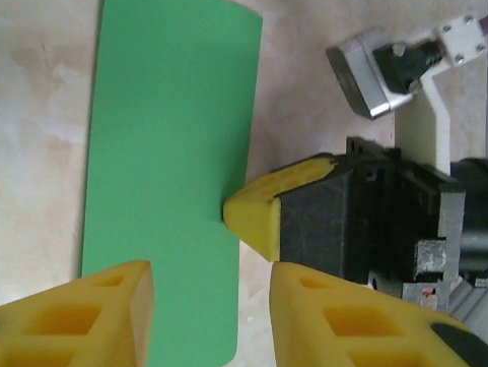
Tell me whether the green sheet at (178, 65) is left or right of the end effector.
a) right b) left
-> b)
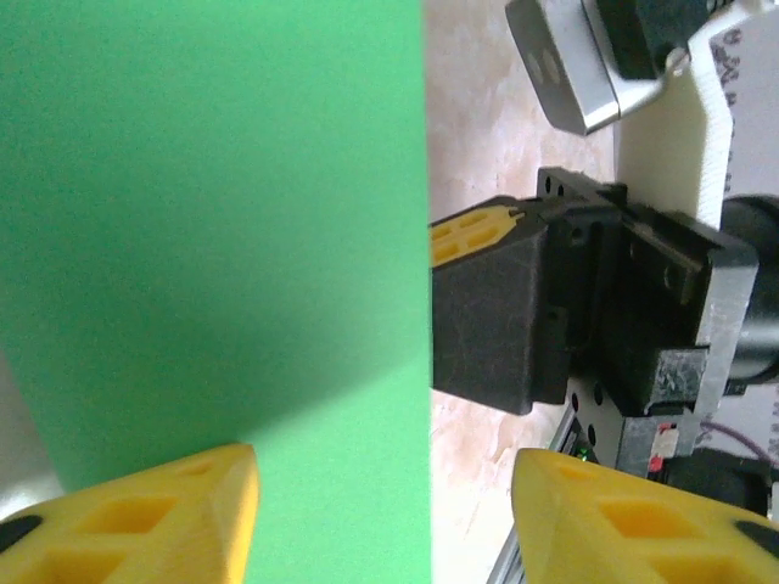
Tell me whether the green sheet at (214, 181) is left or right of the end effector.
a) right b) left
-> b)
